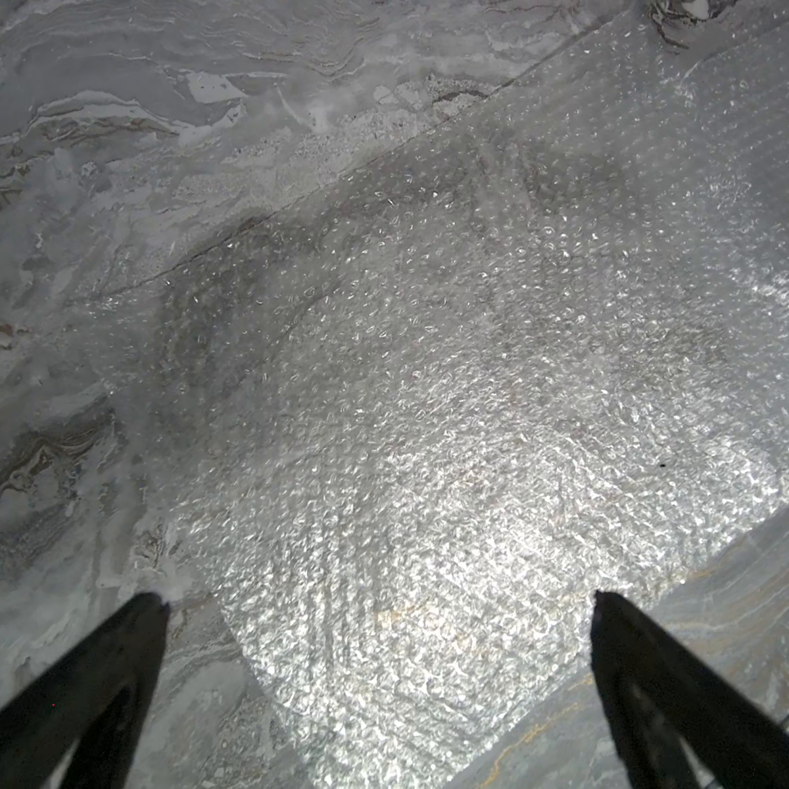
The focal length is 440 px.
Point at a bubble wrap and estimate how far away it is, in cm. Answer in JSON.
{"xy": [517, 368], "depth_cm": 27.2}
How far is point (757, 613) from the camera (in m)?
0.266
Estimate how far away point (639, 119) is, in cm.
30.6
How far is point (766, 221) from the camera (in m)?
0.303
